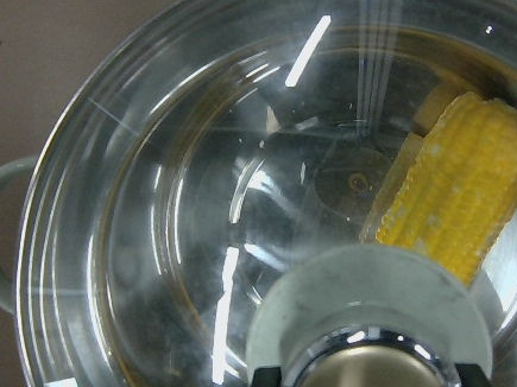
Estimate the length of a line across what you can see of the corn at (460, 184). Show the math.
True span ≈ 4.9 cm
Edges: (415, 156), (511, 216)
Apparent span = sqrt((511 - 415)^2 + (216 - 156)^2) = 113 px
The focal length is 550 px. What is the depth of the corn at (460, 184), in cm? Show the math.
Depth = focal length * true span / apparent span = 550 * 4.9 / 113 = 23.8 cm
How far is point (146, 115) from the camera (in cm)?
20.0
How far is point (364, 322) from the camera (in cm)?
14.6
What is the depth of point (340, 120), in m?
0.285
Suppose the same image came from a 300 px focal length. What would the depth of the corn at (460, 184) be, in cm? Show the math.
Depth = focal length * true span / apparent span = 300 * 4.9 / 113 = 13.0 cm
